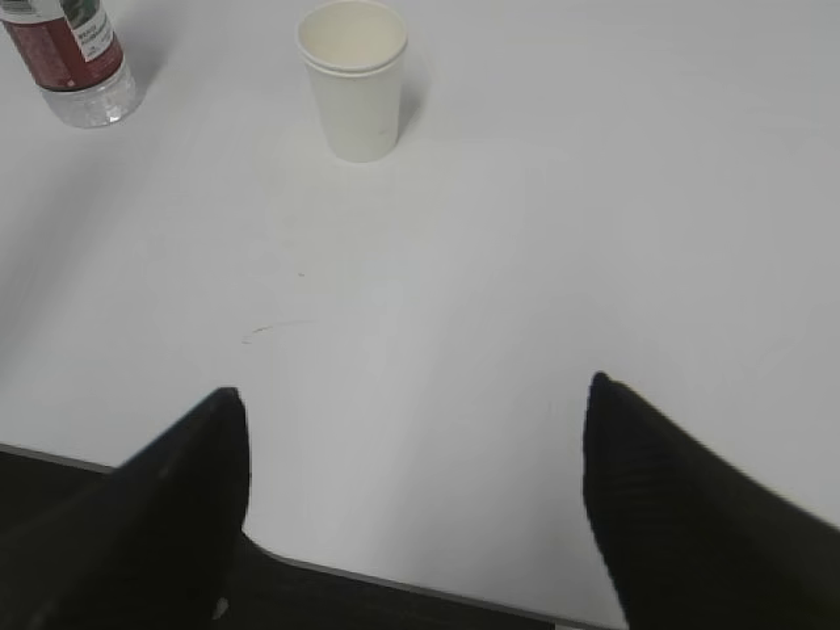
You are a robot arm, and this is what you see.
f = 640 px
[request] Sliding the camera sideways to get the bottle near (66, 40) out of the shot quickest, which way should it move, right or left?
[reply] Right.
[request] Starting at the bottle near (66, 40) and applying the offset to the cup near (351, 40) twice, on which side of the cup near (351, 40) do you land, left or right?
[reply] Right.
